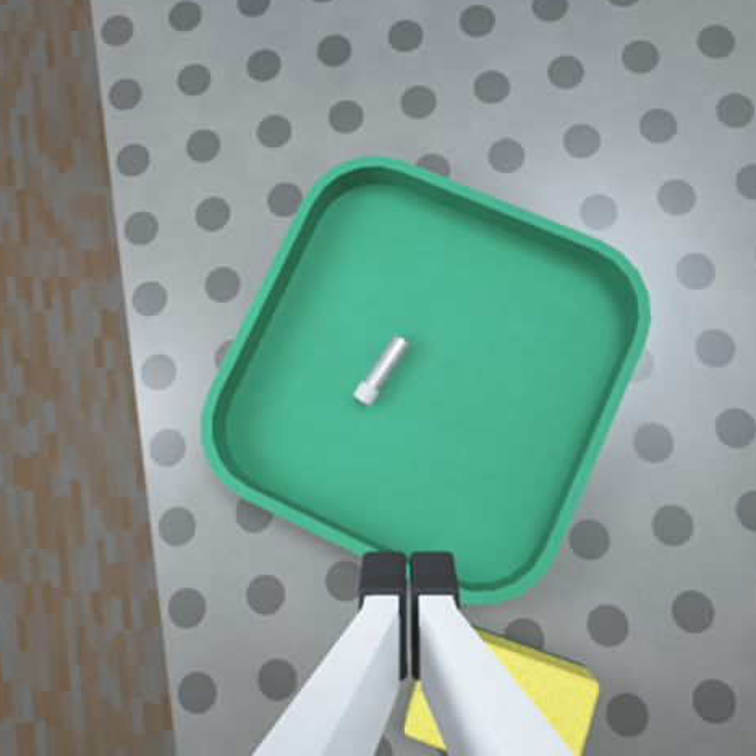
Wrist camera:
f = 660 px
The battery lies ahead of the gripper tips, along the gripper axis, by 294 millimeters.
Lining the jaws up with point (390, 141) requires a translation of 9 millimeters left and 146 millimeters up.
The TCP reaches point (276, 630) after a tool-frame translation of 85 millimeters left, 181 millimeters down and 254 millimeters forward.
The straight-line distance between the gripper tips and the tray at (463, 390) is 304 millimeters.
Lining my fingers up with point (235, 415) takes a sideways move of 117 millimeters left.
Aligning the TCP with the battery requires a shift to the left.
